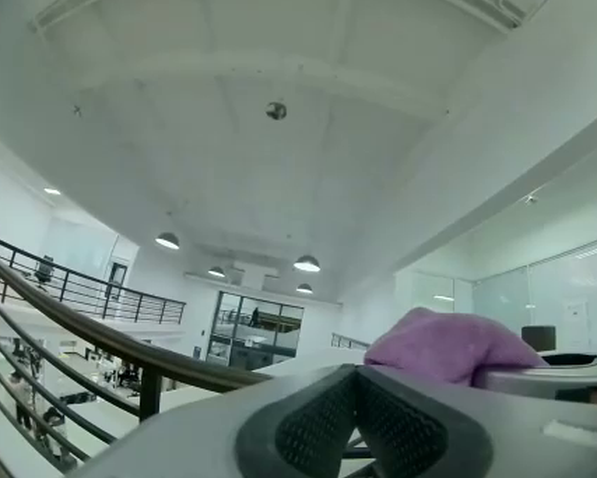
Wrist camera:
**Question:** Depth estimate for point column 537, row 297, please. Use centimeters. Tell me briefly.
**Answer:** Point column 537, row 297 sits 159.6 cm from the camera.

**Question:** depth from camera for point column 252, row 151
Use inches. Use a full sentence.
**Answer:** The camera is separated from point column 252, row 151 by 139.6 in.

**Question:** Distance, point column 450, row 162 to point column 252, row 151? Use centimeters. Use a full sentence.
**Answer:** A straight line from point column 450, row 162 to point column 252, row 151 would be 299.4 cm long.

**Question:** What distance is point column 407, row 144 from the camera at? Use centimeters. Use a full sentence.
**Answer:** The camera sees point column 407, row 144 at a depth of 257.3 cm.

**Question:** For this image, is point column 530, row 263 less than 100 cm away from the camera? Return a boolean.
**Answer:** false

